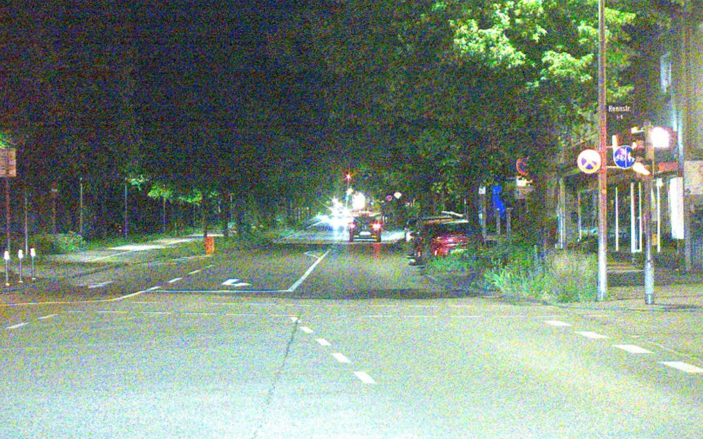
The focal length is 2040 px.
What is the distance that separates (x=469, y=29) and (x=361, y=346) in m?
15.7

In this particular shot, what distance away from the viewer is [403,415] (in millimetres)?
15773

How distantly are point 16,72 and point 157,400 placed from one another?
45.9m

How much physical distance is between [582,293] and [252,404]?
68.1ft

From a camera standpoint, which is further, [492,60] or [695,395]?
[492,60]

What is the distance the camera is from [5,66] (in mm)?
62034

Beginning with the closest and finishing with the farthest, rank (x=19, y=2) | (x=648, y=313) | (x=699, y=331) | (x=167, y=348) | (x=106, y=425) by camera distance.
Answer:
(x=106, y=425), (x=167, y=348), (x=699, y=331), (x=648, y=313), (x=19, y=2)

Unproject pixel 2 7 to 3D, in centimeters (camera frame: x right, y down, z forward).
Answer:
(-985, -596, 5729)

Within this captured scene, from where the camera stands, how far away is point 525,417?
51.9ft

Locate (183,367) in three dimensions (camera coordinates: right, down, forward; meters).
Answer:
(-1.72, 1.50, 20.80)

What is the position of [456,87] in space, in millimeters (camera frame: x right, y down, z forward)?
(2069, -2592, 40385)

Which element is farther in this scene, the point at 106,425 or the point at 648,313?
the point at 648,313

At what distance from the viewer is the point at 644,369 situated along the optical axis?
69.4 ft

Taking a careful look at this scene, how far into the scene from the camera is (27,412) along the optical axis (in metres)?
15.6

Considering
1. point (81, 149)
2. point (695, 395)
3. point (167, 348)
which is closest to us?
point (695, 395)

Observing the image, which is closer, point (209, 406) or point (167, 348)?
point (209, 406)

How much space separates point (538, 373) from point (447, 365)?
149 cm

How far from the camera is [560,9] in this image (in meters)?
38.9

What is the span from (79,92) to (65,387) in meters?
50.0

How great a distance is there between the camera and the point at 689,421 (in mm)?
15622

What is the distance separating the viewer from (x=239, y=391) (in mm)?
17741

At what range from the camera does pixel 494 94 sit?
4247cm

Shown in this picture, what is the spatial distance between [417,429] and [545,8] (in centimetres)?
2492
